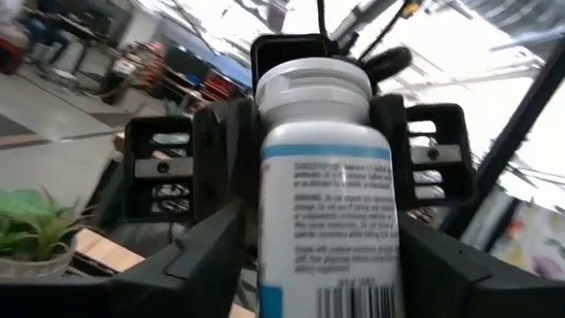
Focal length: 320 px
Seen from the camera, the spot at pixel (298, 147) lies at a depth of 0.08 m.
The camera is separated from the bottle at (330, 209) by 0.08 m.
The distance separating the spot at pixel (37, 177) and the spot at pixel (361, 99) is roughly 2.95 m.
